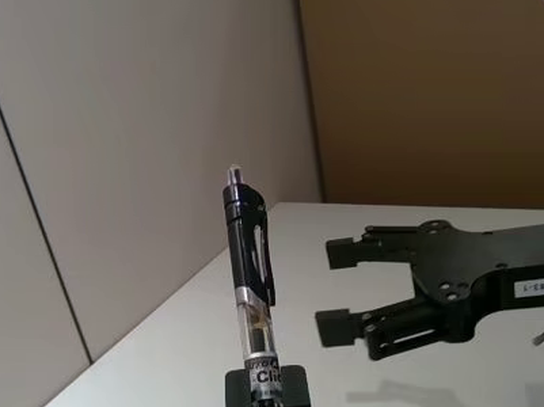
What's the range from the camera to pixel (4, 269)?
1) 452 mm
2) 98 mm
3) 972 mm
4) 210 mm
1
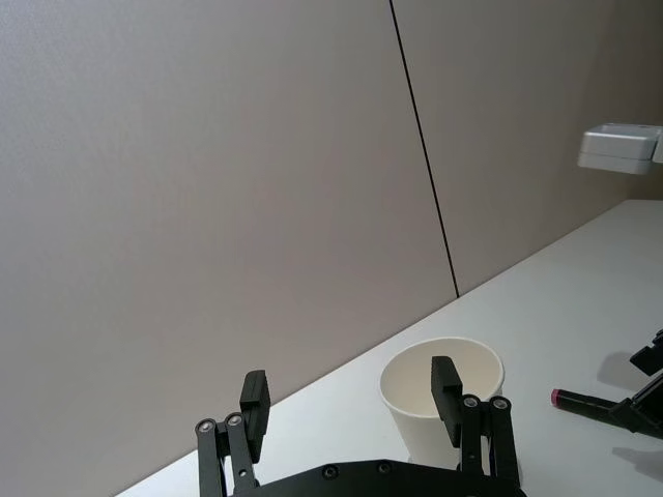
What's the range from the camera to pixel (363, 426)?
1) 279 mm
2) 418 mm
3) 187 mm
2
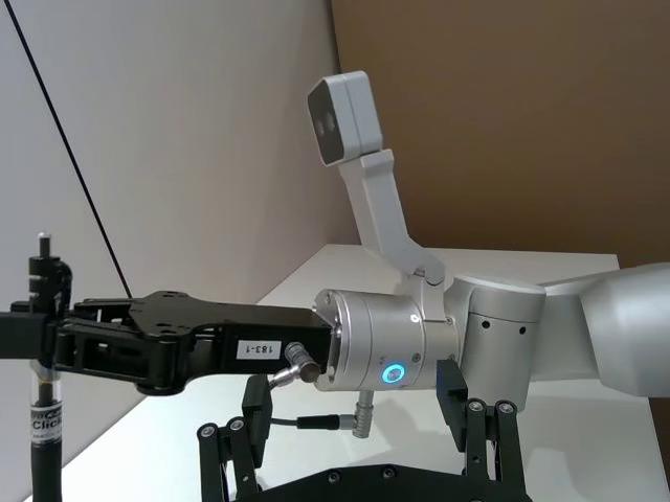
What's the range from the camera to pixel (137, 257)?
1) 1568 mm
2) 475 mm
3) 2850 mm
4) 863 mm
2
